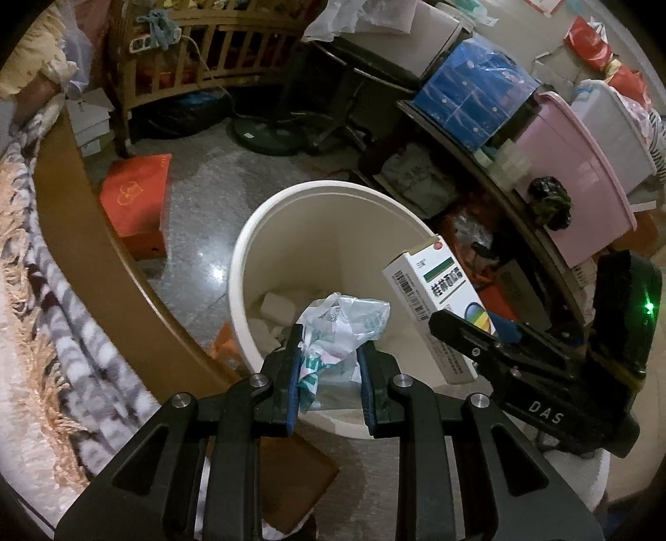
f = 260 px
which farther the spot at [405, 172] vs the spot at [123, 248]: spot at [405, 172]
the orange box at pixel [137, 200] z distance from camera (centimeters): 51.8
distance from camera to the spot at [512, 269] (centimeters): 76.6
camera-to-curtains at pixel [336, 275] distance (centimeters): can't see any curtains
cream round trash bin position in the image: [291, 217]
